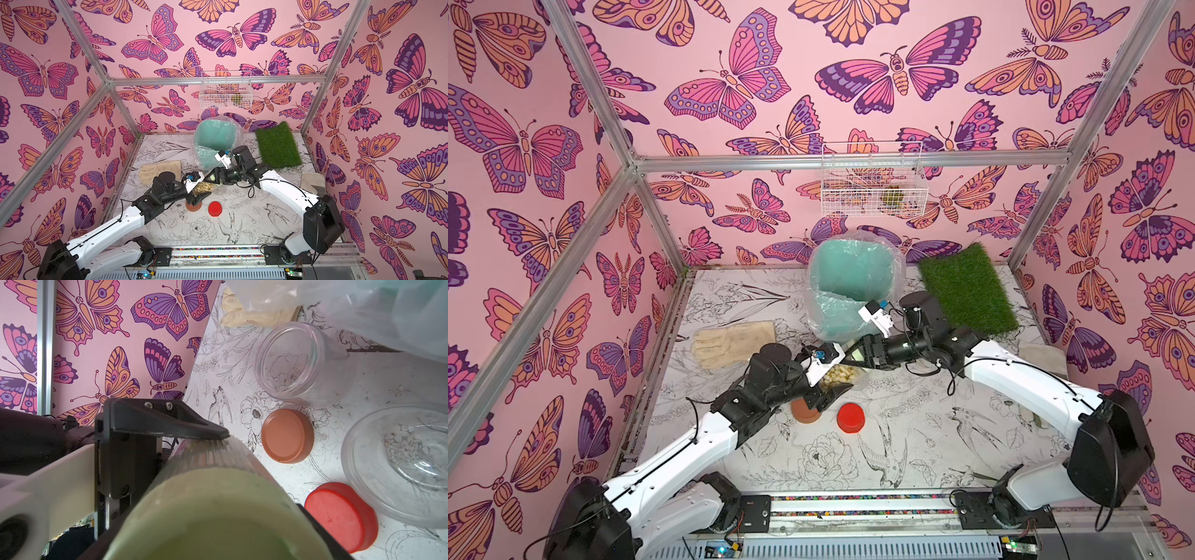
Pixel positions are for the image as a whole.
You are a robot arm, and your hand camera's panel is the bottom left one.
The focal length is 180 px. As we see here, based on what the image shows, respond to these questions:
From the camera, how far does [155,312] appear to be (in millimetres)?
528

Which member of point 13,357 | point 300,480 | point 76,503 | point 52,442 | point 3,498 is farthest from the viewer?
point 13,357

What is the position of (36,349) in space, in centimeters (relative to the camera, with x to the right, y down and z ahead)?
(-49.9, -17.4, 43.7)

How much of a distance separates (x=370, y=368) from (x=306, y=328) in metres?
0.108

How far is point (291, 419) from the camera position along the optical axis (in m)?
0.281

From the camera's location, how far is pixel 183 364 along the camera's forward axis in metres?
0.661

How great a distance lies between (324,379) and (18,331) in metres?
0.672

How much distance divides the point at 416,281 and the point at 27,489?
19.0cm

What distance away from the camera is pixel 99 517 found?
13.7cm

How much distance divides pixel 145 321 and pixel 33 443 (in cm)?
49.6

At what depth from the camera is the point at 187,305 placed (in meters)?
0.561

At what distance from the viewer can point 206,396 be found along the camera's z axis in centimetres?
51.5

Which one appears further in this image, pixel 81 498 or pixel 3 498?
pixel 81 498

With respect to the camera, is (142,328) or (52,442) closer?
(52,442)

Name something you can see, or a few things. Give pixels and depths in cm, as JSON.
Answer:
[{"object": "counter", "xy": [375, 383], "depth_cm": 22.1}]

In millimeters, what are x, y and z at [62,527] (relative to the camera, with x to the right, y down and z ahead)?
(-103, 64, 108)

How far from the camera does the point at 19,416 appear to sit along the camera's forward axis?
14.0 centimetres

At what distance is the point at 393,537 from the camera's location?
0.201m
